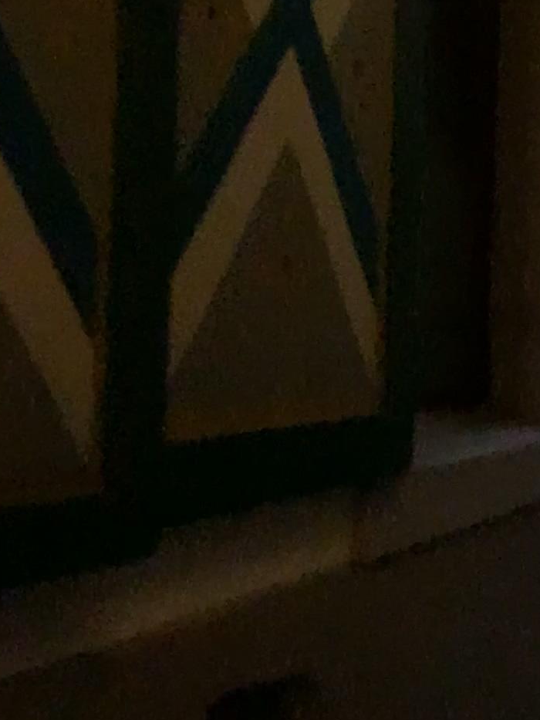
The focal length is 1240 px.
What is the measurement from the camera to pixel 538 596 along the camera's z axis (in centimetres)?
323

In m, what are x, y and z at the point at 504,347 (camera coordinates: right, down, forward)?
(0.64, -0.03, 3.39)

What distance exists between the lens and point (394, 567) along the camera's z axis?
2.57 metres

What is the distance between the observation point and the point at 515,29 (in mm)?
3346

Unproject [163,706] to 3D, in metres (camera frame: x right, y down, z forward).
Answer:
(-0.16, 0.52, 1.96)

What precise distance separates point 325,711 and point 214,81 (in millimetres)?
1208

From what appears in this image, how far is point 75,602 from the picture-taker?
5.89 feet

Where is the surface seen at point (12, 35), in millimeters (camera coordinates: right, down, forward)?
(-308, -388, 1478)

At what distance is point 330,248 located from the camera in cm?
222

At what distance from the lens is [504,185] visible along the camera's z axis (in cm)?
338

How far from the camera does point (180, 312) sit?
1852mm

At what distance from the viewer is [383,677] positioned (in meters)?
2.56

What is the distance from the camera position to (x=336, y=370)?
226 cm
